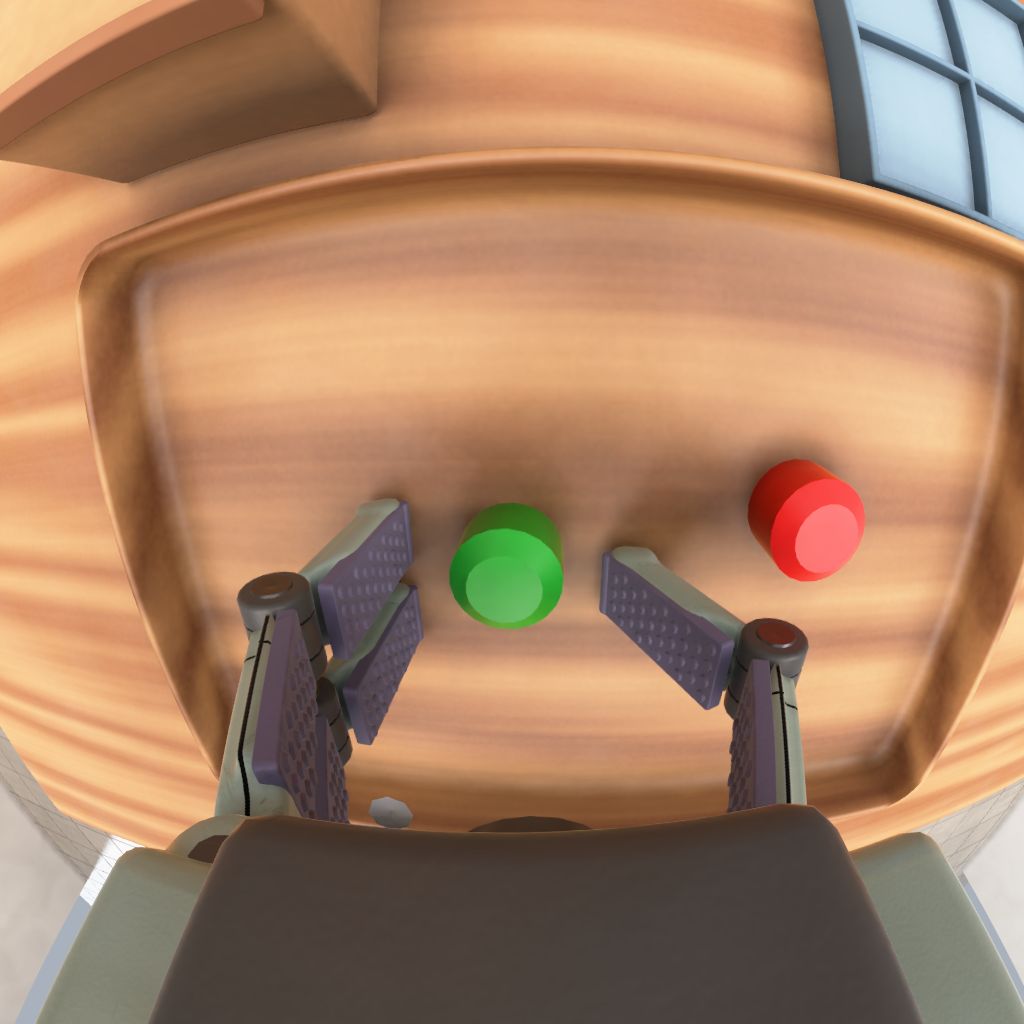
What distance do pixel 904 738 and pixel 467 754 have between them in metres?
0.176

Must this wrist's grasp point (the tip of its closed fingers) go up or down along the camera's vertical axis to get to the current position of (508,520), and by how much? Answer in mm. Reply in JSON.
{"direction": "up", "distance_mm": 20}

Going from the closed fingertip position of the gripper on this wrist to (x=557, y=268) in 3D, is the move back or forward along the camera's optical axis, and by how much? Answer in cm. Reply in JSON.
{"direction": "back", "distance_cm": 1.9}

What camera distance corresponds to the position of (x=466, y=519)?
0.452 ft

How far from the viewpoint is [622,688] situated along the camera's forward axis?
0.155 m

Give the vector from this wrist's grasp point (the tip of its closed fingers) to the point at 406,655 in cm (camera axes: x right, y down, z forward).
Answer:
(-3.2, 1.8, 0.4)

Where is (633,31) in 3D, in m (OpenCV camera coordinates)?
(0.034, -0.136, 0.097)

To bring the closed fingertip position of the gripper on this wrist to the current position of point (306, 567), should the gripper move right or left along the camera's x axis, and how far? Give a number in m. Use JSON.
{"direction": "left", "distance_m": 0.045}

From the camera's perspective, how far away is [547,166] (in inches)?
3.30

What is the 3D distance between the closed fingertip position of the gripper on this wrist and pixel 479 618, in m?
0.013

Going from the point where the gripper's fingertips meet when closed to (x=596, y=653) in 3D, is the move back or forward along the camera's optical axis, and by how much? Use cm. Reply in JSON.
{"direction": "forward", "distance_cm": 1.9}

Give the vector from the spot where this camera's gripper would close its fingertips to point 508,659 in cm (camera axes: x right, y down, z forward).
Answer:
(-0.4, 2.4, 2.3)

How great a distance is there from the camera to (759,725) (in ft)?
0.233

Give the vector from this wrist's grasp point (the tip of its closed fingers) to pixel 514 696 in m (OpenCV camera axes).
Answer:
(-0.002, 0.038, 0.028)

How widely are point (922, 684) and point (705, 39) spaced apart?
0.760 ft

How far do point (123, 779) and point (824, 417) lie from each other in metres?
0.376

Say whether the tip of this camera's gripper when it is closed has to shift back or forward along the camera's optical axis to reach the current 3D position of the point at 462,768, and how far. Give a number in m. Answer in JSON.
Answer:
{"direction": "forward", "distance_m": 0.044}

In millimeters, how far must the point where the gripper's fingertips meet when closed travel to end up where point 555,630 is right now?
24

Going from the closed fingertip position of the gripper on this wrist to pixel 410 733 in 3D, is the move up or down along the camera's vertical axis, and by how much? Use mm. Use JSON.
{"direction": "down", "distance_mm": 58}

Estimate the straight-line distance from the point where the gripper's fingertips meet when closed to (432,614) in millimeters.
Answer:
34
